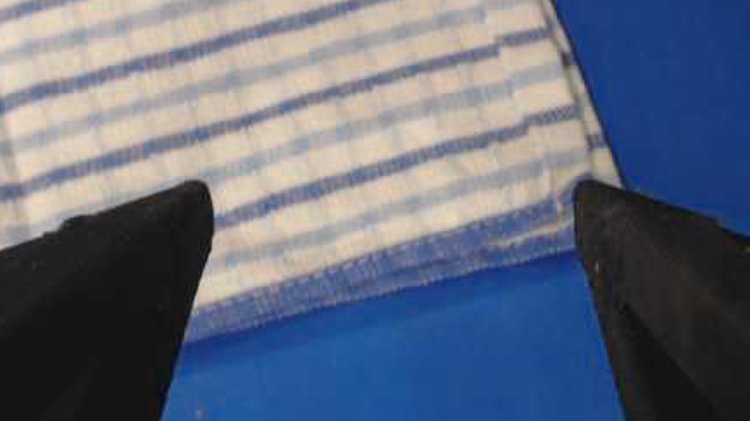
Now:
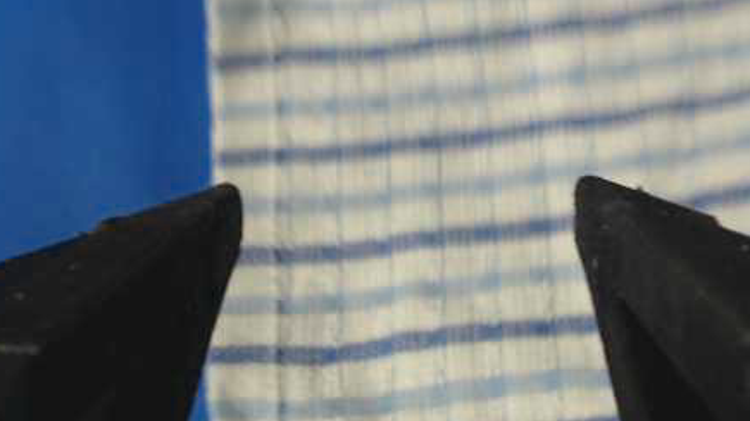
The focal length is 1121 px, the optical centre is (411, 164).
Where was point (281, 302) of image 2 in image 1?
out of view
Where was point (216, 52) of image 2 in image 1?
out of view
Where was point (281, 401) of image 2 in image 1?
out of view
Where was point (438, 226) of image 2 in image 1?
out of view
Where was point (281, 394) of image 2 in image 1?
out of view
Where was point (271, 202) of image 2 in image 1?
out of view
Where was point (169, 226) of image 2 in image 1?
on the gripper
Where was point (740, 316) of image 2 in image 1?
on the gripper
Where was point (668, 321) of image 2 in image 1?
on the gripper
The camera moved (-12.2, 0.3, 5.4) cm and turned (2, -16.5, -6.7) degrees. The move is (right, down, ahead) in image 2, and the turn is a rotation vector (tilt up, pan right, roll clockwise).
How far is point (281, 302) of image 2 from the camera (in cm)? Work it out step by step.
In image 1: out of view, so can't triangulate
Depth ~ 27.7 cm
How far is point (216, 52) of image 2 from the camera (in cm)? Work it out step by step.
In image 1: out of view, so can't triangulate
Depth ~ 30.3 cm
